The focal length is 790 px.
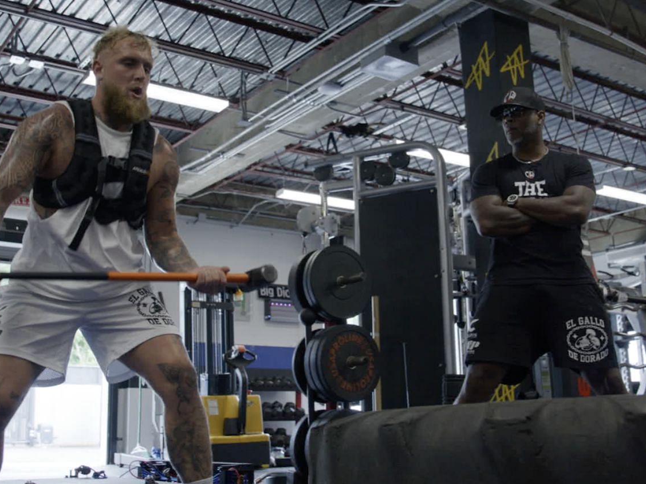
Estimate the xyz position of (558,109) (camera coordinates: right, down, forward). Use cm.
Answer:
(284, -160, 961)

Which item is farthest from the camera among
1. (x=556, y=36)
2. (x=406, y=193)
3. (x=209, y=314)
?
(x=209, y=314)

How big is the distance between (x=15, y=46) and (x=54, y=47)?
618mm

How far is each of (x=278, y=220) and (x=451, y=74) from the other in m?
5.47

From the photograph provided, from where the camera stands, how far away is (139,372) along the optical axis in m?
2.12

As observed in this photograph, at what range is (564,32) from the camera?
6.21 meters

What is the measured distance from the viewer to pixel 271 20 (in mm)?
7102

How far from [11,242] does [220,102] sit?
161 inches

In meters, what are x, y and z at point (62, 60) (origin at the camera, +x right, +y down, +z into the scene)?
(-2.59, -1.80, 7.83)

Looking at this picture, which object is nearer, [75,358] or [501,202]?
[501,202]

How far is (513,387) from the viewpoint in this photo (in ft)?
15.5

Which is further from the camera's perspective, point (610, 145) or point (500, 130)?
point (610, 145)

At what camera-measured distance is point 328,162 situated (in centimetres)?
504

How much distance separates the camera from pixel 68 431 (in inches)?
533

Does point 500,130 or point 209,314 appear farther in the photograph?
point 209,314

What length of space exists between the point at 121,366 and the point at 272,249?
1110 centimetres

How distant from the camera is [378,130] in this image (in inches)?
394

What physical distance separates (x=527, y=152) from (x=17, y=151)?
175 cm

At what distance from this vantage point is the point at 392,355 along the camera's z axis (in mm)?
4703

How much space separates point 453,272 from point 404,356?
63 cm

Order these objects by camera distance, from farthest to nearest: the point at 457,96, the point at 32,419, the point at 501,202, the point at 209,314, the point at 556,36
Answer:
the point at 32,419 → the point at 457,96 → the point at 209,314 → the point at 556,36 → the point at 501,202

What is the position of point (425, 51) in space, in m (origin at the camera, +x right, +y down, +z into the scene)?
(0.88, -1.65, 6.86)

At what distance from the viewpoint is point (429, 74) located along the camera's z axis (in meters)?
8.55
